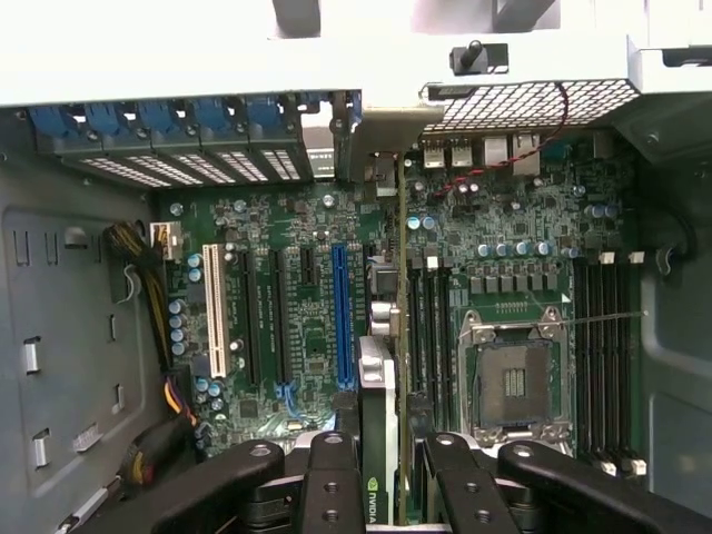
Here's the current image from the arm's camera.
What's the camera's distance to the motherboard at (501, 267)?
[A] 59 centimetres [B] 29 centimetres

B

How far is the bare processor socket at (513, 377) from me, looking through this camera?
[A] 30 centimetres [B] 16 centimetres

A

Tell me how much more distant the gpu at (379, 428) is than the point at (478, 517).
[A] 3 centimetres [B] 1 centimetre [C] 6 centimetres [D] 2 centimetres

C

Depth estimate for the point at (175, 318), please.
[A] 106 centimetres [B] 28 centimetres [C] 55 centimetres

B

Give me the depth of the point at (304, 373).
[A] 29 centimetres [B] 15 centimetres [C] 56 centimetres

A

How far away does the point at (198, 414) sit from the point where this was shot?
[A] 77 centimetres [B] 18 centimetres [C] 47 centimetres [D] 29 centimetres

D

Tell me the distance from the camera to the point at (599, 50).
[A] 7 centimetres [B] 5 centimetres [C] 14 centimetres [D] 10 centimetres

C

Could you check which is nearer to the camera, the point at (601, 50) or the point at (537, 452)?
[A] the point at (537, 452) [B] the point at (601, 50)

A

